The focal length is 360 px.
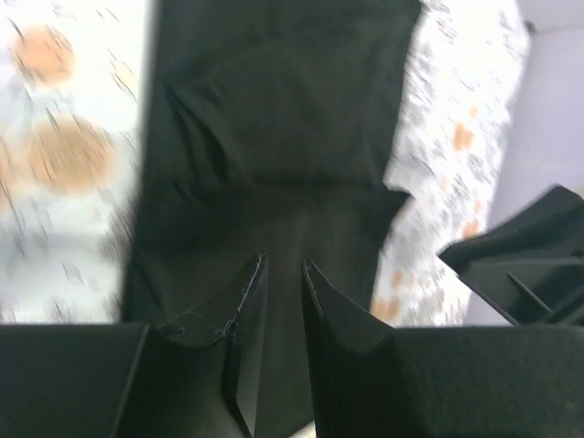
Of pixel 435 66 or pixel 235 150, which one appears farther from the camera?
pixel 435 66

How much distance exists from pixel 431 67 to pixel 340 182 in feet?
0.63

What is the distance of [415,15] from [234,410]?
0.37 m

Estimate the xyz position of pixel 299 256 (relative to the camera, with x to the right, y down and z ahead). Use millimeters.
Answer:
(11, 25, 265)

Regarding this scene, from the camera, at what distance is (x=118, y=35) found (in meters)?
0.15

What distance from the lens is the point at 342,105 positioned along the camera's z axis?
267 millimetres

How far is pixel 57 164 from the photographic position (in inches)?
5.71

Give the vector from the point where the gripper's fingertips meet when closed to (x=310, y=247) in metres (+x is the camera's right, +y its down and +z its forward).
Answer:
(0.021, 0.001, 0.123)

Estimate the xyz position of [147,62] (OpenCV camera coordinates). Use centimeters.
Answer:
(-6.3, -7.3, 16.3)

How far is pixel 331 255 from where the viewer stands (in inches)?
11.62

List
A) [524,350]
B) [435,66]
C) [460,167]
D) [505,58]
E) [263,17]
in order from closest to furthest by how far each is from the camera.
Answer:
[524,350] → [263,17] → [435,66] → [460,167] → [505,58]

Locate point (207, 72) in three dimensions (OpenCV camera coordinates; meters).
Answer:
(-0.040, -0.078, 0.185)

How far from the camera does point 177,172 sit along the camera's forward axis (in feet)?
0.60

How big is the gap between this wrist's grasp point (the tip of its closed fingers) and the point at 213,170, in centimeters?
7.6

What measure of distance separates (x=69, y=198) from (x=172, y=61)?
8.0 cm

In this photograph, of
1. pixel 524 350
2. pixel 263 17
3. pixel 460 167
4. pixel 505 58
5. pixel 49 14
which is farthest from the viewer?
pixel 505 58

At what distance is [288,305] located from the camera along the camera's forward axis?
266 mm

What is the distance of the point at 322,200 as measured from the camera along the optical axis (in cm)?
27.2

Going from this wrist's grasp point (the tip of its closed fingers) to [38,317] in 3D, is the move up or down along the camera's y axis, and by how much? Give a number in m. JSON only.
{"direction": "down", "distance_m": 0.022}

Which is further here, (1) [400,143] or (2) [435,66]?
(2) [435,66]

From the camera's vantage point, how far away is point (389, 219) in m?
0.34

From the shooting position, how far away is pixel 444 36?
1.251 feet

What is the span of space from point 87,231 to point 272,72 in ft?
0.45

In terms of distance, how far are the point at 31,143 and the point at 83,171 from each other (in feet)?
0.07

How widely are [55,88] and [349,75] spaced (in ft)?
0.65

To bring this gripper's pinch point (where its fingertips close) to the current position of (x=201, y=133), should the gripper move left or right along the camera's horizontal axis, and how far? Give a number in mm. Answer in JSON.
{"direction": "left", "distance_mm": 42}
